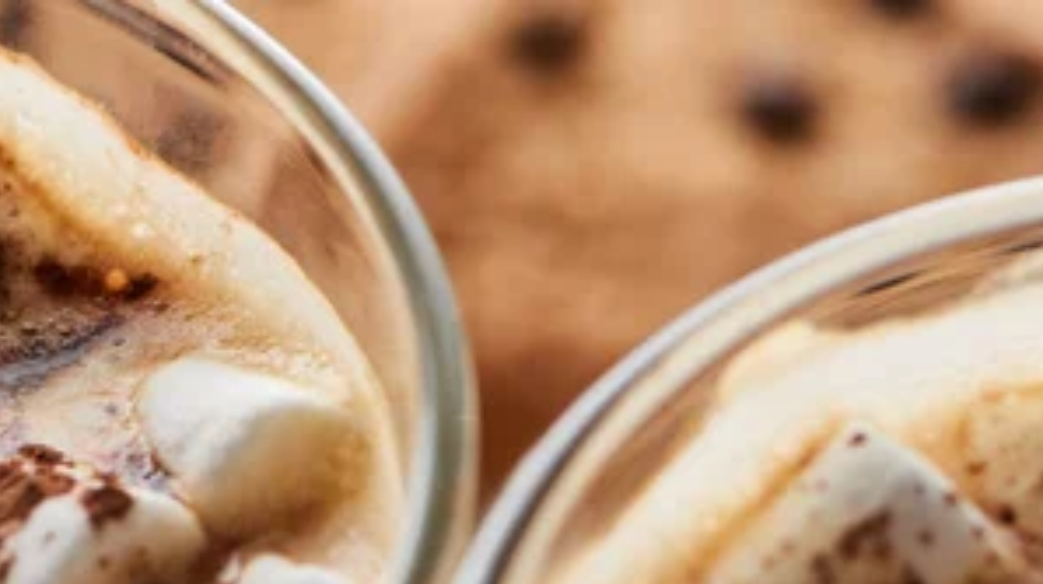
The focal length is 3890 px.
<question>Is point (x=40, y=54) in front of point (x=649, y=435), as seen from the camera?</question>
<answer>No.</answer>
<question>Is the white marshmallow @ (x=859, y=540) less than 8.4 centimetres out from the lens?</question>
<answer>No.</answer>
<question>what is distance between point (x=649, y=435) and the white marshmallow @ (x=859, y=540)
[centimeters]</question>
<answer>1.3</answer>
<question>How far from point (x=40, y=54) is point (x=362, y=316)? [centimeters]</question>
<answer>3.3</answer>
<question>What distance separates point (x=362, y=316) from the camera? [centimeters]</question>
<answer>22.3</answer>
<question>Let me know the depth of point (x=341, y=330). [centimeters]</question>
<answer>22.6</answer>
